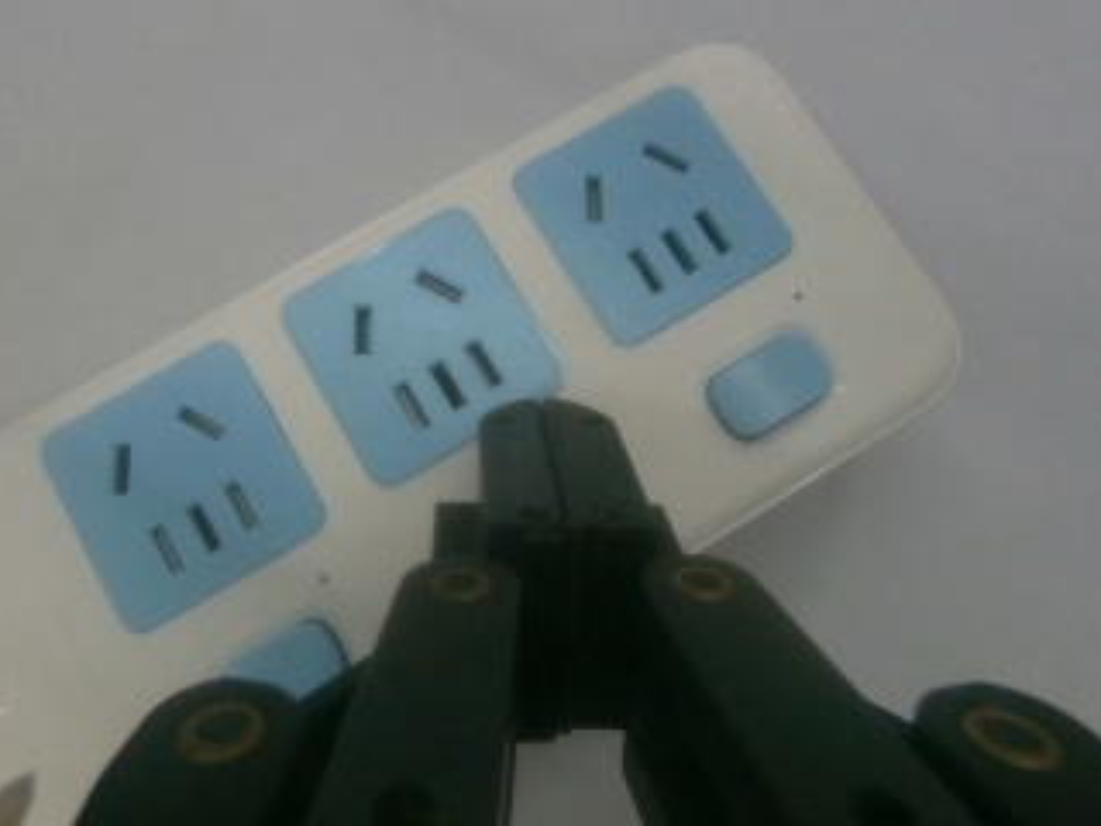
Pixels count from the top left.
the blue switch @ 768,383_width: 0.4 inches.
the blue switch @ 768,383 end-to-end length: 0.7 inches.
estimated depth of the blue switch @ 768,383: 4.4 inches.
